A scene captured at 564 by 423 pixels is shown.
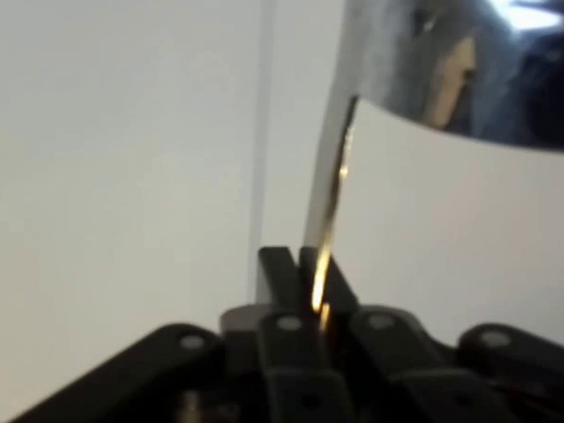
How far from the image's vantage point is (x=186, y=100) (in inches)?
15.48

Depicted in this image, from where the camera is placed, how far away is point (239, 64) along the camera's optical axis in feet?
1.32

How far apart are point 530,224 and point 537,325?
6.8 centimetres

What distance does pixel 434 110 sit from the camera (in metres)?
0.11

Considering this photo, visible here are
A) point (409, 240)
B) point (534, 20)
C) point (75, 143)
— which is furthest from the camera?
point (409, 240)

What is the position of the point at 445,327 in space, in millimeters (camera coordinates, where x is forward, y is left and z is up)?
(463, -102, -74)

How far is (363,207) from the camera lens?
438 mm

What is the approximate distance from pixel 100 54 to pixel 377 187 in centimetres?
18.6

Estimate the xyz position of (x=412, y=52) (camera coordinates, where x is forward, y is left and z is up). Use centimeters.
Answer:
(10.7, -1.9, 2.4)

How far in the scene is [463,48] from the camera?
0.333 ft

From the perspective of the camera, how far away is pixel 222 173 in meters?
0.40

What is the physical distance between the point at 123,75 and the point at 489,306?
277mm

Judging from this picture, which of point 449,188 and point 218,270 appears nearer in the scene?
point 218,270

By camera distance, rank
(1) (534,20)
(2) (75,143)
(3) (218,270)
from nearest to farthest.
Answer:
(1) (534,20)
(2) (75,143)
(3) (218,270)

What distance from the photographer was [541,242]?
486mm

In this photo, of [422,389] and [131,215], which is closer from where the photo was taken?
[422,389]

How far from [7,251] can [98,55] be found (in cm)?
12.1

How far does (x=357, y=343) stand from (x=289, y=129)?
30.0 centimetres

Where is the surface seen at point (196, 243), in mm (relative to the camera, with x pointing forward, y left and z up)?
(401, 50, -19)

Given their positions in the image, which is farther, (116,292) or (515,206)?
(515,206)

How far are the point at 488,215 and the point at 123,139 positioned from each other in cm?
24.0

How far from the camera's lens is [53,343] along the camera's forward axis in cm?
37.3

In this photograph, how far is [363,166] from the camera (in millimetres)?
436
